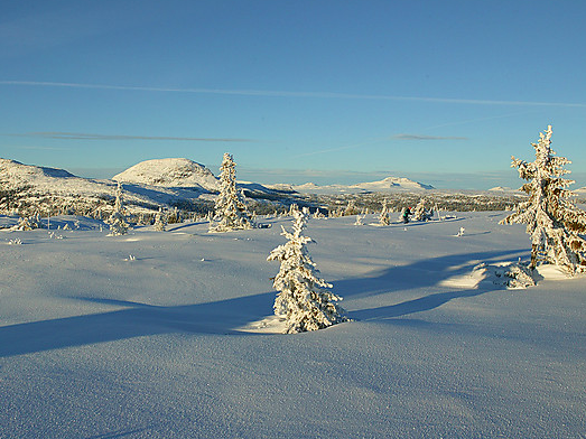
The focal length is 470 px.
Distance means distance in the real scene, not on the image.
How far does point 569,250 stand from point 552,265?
0.64m

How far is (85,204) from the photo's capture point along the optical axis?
66.3 meters

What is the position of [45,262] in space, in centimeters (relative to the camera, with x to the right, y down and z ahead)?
(-708, 124, 1260)

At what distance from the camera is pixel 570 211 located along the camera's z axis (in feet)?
52.2

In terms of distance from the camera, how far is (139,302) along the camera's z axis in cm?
996

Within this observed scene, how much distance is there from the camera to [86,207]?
211 ft

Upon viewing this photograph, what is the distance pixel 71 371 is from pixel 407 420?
3.69m

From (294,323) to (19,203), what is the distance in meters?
71.2

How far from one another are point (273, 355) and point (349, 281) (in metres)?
7.87

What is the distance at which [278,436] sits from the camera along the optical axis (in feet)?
13.0

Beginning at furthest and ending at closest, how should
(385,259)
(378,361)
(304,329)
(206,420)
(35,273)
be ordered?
(385,259), (35,273), (304,329), (378,361), (206,420)

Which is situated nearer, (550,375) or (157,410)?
(157,410)

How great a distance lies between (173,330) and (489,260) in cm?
1493

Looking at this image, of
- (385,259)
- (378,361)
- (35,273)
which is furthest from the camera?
(385,259)

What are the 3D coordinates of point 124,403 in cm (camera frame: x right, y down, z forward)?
(-165, 182, 435)

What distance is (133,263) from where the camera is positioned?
1362 cm

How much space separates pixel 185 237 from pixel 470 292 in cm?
1182

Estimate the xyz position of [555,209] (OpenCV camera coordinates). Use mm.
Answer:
(8040, -230, 15881)

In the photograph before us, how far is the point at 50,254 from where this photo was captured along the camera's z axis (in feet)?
44.9

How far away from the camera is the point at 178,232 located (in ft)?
80.5

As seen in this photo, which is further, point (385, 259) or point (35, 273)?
point (385, 259)

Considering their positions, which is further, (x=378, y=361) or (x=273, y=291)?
(x=273, y=291)

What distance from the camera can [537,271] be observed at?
1518cm
